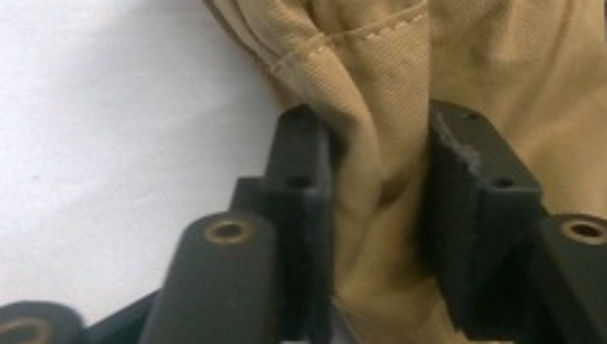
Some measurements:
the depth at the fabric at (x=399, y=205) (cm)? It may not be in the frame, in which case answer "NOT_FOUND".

9.2 centimeters

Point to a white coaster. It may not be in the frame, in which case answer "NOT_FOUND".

NOT_FOUND

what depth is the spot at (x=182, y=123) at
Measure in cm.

11.1 centimeters

